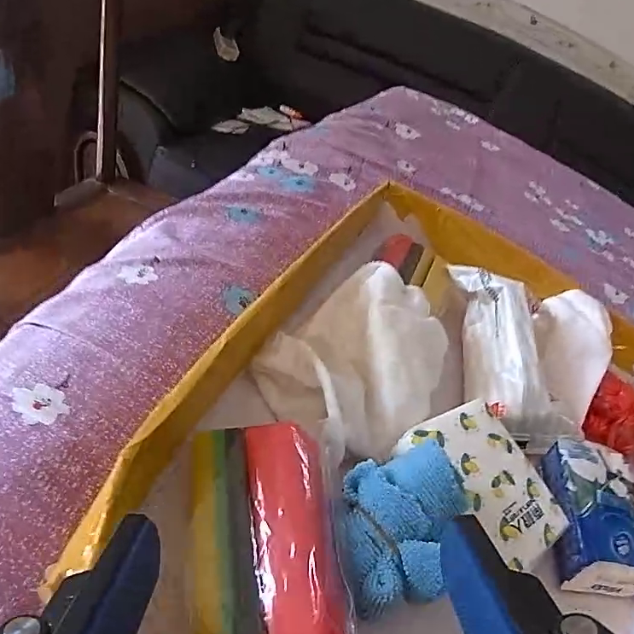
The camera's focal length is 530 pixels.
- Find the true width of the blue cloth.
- 4cm
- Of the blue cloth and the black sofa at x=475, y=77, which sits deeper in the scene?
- the black sofa
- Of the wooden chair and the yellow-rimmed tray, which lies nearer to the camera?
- the yellow-rimmed tray
